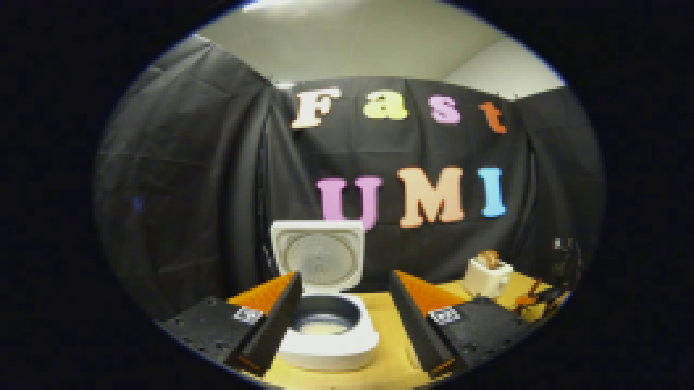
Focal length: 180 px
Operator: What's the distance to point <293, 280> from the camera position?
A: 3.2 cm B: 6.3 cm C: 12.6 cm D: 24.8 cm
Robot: C
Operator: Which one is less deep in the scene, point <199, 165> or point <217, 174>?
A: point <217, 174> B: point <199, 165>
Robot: B
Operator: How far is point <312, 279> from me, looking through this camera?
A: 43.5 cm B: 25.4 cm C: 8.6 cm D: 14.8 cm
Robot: A
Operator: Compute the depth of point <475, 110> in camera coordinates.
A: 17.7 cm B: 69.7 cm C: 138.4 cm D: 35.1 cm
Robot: B
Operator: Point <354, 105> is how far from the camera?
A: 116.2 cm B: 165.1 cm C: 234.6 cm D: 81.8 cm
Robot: D
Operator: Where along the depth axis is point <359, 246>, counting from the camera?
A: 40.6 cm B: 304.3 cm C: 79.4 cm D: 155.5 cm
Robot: A
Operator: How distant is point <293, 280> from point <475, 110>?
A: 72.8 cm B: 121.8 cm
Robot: B
